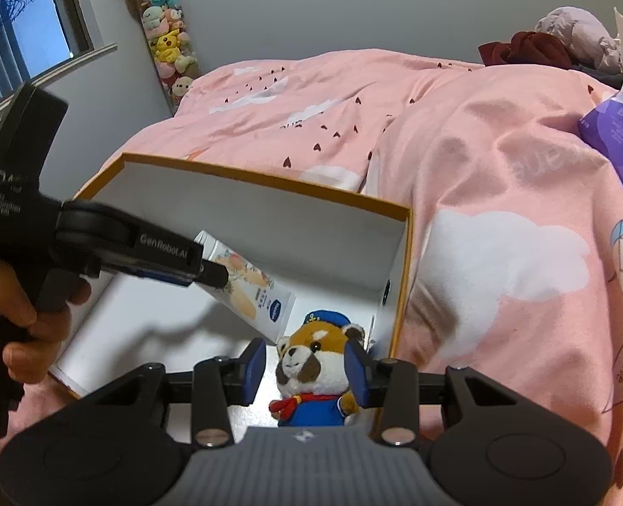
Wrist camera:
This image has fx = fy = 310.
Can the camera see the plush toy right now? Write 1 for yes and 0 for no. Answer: 1
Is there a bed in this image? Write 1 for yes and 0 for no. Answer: 1
